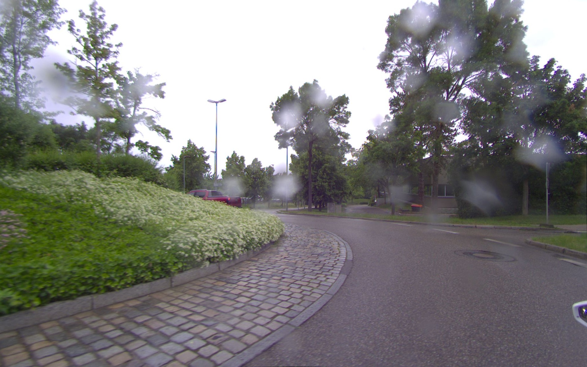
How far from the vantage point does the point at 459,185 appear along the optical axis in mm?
23451

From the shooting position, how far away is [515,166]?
23278 mm

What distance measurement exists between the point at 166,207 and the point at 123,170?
3.49 m

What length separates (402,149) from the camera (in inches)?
925

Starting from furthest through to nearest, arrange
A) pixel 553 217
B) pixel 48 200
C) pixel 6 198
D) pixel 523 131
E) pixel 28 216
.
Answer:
pixel 523 131 > pixel 553 217 > pixel 48 200 > pixel 6 198 > pixel 28 216

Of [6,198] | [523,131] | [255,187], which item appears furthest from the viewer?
[255,187]

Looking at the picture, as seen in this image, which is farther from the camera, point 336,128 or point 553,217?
point 336,128

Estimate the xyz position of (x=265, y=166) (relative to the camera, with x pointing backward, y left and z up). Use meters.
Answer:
(-69.28, 6.86, 4.18)

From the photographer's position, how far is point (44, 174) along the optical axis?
674cm

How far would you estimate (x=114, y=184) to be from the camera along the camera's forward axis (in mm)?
7204

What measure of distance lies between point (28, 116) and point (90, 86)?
1618mm

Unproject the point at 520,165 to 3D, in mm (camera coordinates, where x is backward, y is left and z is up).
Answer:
(-20428, -15224, 1309)

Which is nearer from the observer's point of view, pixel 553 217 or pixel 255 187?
pixel 553 217

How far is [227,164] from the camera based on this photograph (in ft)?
156

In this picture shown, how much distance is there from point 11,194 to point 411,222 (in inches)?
542

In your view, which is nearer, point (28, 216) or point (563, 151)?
point (28, 216)

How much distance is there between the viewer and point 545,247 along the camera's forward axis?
816 centimetres

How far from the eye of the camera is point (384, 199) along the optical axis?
66573mm

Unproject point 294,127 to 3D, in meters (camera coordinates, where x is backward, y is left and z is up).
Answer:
(-25.81, 0.08, 4.83)

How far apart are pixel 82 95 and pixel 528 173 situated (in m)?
24.5

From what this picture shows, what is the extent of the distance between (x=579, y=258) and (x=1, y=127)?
1350 cm

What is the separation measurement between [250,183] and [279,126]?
3426 centimetres

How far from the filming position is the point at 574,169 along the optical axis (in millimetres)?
20901
